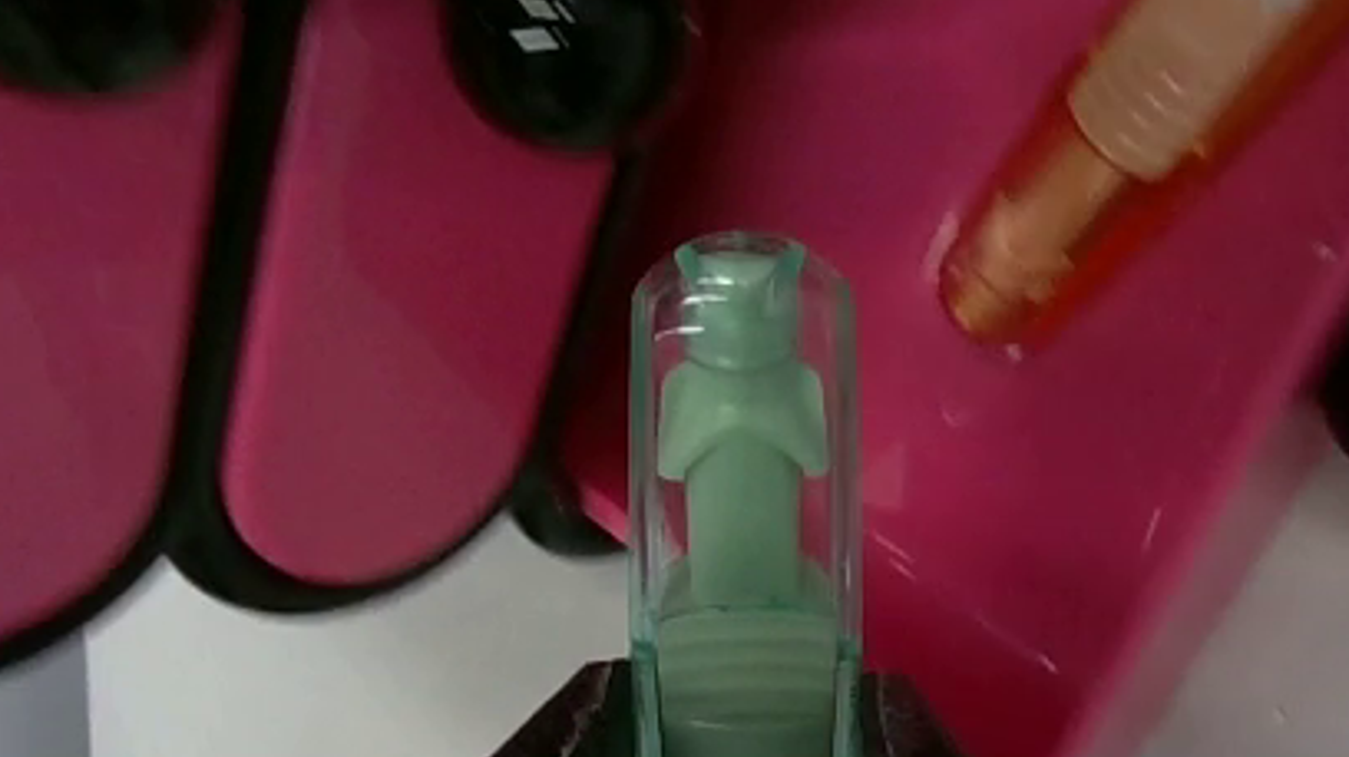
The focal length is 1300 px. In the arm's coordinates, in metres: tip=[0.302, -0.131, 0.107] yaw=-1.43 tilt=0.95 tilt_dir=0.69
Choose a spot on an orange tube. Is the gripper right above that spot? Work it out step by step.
Orange tube: pixel (1168, 80)
Spot straight below the gripper: (752, 700)
Offset right in the picture ≈ 0.022 m
Offset up in the picture ≈ 0.078 m
Picture right, in the arm's axes = (cos(yaw), sin(yaw)) = (cos(-1.43), sin(-1.43)) = (0.140, -0.990)
Picture up, in the arm's axes = (-sin(yaw), cos(yaw)) = (0.990, 0.140)
Move = offset right × picture right + offset up × picture up = 0.022 × (0.140, -0.990) + 0.078 × (0.990, 0.140) = (0.080, -0.011) m
Target = tip + move = (0.302, -0.131) + (0.080, -0.011) = (0.382, -0.142) m
Distance to move = √(0.080² + (-0.011)²) = 0.081 m
Lined up (within 0.02 m)? 0.081 ≥ 0.02, so no
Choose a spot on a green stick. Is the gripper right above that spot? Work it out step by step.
Green stick: pixel (742, 576)
Spot straight below the gripper: (752, 700)
Offset right in the picture ≈ 0.009 m
Offset up in the picture ≈ 0.016 m
Picture right, in the arm's axes = (cos(yaw), sin(yaw)) = (cos(-1.43), sin(-1.43)) = (0.140, -0.990)
Picture up, in the arm's axes = (-sin(yaw), cos(yaw)) = (0.990, 0.140)
Move = offset right × picture right + offset up × picture up = 0.009 × (0.140, -0.990) + 0.016 × (0.990, 0.140) = (0.017, -0.007) m
Target = tip + move = (0.302, -0.131) + (0.017, -0.007) = (0.319, -0.138) m
Distance to move = √(0.017² + (-0.007)²) = 0.018 m
Lined up (within 0.02 m)? 0.018 < 0.02, so yes
